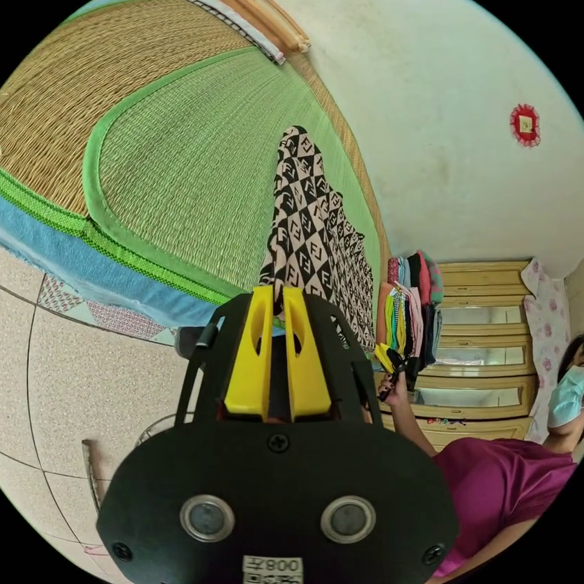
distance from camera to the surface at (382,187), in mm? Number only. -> 1234
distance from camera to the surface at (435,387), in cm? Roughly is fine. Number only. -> 154
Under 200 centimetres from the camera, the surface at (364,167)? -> Yes.
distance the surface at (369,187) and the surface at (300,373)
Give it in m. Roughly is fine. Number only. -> 1.41
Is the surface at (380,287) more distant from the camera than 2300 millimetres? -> No.
